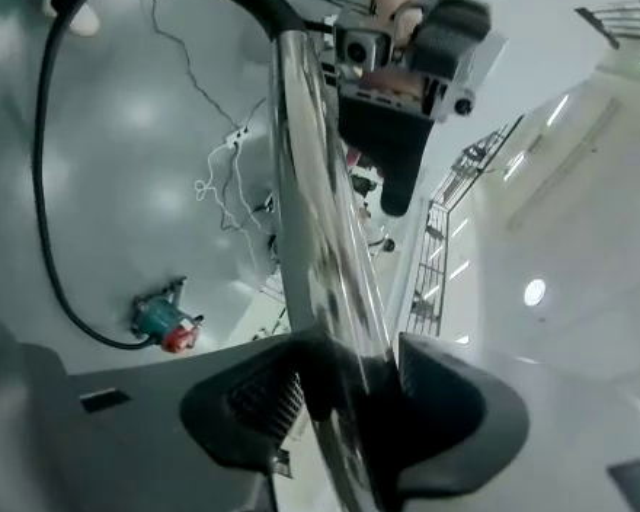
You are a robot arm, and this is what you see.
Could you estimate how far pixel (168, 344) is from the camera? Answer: approx. 57.1 in
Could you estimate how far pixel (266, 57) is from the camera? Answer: approx. 53.0 in
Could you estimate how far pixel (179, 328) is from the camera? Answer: approx. 59.7 in
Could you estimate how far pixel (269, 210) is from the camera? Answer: approx. 117.8 in
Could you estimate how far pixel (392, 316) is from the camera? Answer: approx. 168.8 in
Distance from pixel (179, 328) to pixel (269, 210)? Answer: approx. 75.2 in
